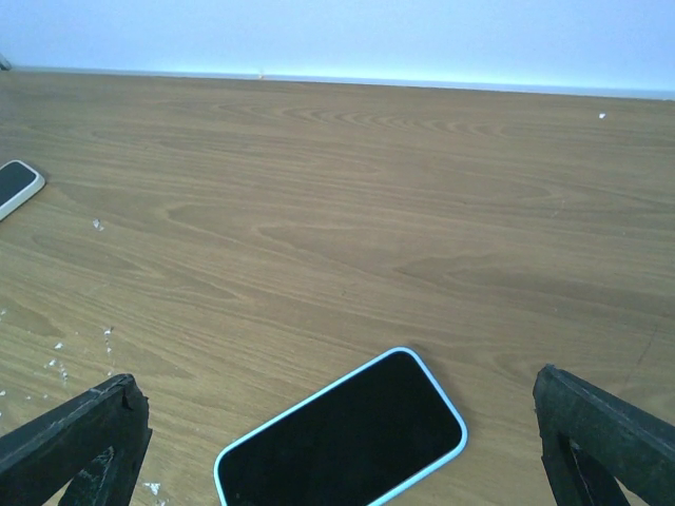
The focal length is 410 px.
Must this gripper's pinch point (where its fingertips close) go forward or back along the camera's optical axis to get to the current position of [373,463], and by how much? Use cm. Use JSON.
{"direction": "forward", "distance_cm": 14.7}

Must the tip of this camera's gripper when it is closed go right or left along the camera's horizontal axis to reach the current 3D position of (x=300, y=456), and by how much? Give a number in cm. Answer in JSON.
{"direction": "left", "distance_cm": 2.5}

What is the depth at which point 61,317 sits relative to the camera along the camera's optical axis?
367 millimetres

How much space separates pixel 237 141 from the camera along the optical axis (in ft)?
1.532

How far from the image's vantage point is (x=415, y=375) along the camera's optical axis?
0.267 metres

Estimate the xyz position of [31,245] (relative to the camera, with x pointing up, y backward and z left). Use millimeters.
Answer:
(10, -432, 326)

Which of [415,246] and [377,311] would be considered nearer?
[377,311]

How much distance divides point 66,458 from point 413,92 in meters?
0.463

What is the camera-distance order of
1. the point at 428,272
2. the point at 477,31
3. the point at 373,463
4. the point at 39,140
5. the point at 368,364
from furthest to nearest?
the point at 39,140, the point at 477,31, the point at 428,272, the point at 368,364, the point at 373,463

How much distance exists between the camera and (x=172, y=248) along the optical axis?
0.391m

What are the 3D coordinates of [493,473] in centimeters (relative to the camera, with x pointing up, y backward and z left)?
(-12.8, -23.9, -9.0)

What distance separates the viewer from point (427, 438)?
246mm

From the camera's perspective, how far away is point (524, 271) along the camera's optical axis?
31.0 centimetres

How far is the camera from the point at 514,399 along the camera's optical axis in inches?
10.26

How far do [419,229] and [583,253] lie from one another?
0.125m

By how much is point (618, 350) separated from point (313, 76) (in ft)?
1.489

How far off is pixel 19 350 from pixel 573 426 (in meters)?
0.428

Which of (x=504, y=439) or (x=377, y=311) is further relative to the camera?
(x=377, y=311)

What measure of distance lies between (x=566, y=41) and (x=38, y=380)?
570 mm

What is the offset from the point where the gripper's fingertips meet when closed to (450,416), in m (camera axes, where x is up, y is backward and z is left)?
(-0.066, -0.154, -0.067)

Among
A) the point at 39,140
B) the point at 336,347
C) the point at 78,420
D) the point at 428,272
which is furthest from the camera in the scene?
the point at 39,140

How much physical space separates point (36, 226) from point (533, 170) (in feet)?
1.684

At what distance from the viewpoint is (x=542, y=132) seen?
0.388 metres

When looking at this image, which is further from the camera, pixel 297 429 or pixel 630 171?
pixel 630 171

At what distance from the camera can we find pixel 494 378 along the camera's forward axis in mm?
269

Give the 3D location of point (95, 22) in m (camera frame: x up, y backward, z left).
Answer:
(0.338, -0.594, 0.354)

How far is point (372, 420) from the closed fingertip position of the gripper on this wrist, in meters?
0.177
